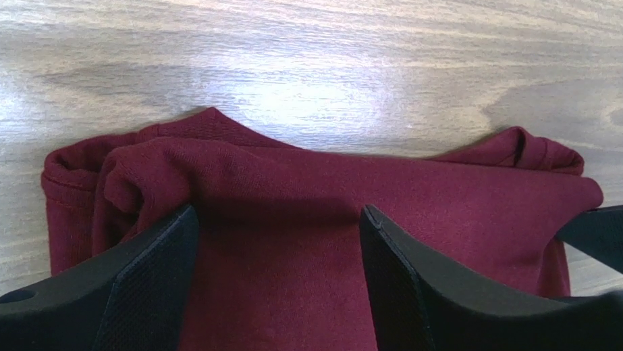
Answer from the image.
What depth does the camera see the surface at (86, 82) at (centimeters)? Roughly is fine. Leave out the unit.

14

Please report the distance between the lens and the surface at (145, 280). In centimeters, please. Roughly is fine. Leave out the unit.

10

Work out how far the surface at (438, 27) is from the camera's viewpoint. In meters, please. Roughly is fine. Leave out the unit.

0.20

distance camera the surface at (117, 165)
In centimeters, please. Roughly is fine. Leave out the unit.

13

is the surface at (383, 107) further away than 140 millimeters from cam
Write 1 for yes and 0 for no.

1

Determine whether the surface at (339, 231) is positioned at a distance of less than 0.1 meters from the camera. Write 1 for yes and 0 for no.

0

